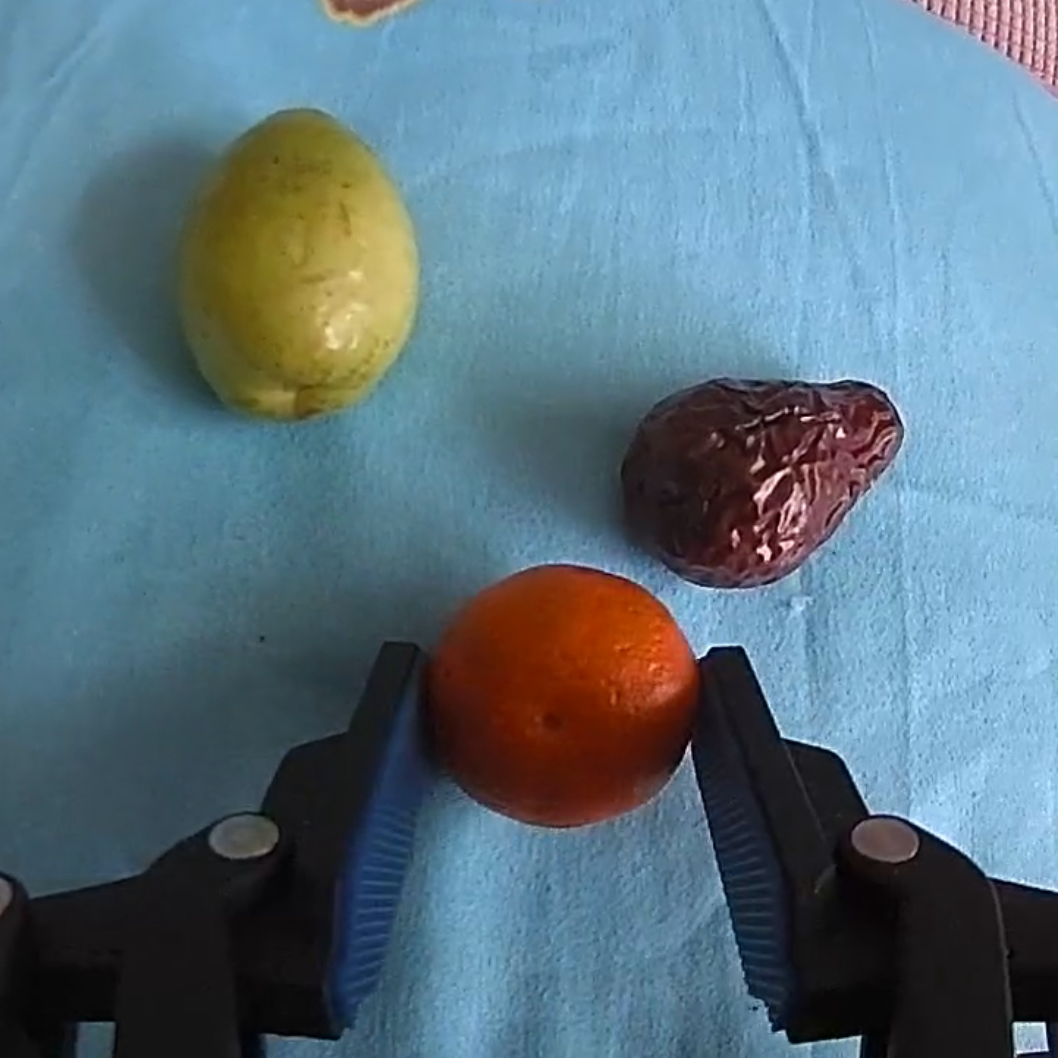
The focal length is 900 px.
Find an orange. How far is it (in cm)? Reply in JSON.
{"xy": [562, 694], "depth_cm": 10.7}
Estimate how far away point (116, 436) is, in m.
0.127
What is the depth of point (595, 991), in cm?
11.4
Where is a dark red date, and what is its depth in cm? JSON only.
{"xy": [757, 482], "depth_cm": 13.3}
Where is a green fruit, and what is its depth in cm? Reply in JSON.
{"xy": [298, 261], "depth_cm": 12.2}
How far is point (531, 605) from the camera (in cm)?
11.3
